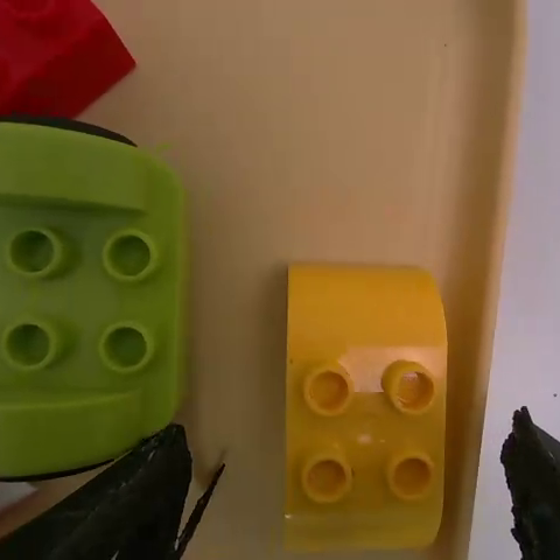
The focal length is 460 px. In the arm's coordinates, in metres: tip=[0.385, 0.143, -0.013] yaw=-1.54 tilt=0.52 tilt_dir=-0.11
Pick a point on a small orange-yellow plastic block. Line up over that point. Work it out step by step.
Small orange-yellow plastic block: pixel (366, 326)
Where the gripper would land: (341, 449)
Offset right in the picture ≈ 0.004 m
Offset up in the picture ≈ 0.026 m
Picture right, in the arm's axes = (cos(yaw), sin(yaw)) = (cos(-1.54), sin(-1.54)) = (0.031, -1.000)
Picture up, in the arm's axes = (-sin(yaw), cos(yaw)) = (1.000, 0.031)
Move = offset right · picture right + offset up · picture up = 0.004 · (0.031, -1.000) + 0.026 · (1.000, 0.031) = (0.026, -0.003) m
Target = tip + move = (0.385, 0.143) + (0.026, -0.003) = (0.411, 0.140) m
Length of the move = √(0.026² + (-0.003)²) = 0.026 m
Lined up before the move (within 0.02 m)? 0.026 ≥ 0.02, so no
